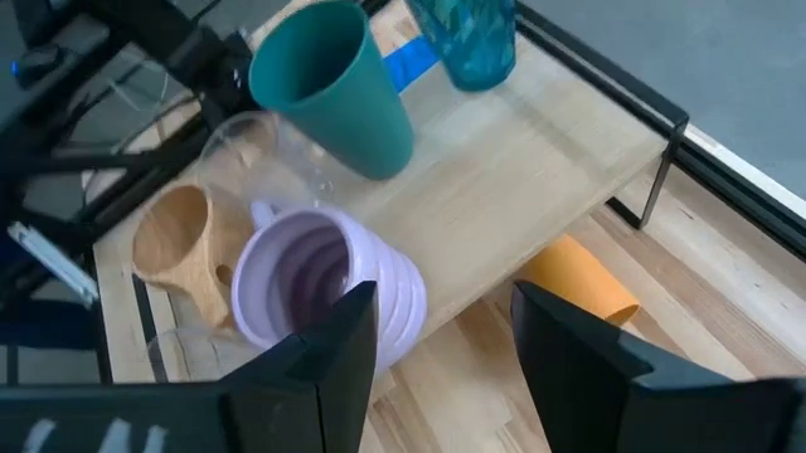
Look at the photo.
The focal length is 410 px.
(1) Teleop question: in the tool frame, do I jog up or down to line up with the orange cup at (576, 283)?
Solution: In the gripper frame, the vertical direction toward the orange cup at (576, 283) is down.
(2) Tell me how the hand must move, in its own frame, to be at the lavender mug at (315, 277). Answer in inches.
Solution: Using the gripper's own axes, the move from the fingertips to the lavender mug at (315, 277) is 3.0 in to the left, 2.9 in down and 5.9 in forward.
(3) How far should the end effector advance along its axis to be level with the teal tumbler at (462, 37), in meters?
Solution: The teal tumbler at (462, 37): 0.225 m.
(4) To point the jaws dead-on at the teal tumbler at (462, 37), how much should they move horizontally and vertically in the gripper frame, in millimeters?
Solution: Shift 26 mm to the right and 81 mm up.
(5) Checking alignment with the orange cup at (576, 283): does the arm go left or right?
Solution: Easy: right.
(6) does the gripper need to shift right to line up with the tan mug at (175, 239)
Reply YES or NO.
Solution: NO
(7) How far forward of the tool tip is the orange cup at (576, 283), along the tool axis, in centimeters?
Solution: That'd be 20.3 cm.
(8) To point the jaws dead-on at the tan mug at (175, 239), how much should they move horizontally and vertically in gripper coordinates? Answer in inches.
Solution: In the end effector's frame, pointing the fingers straight at the tan mug at (175, 239) calls for a shift of 8.7 in to the left and 3.2 in down.
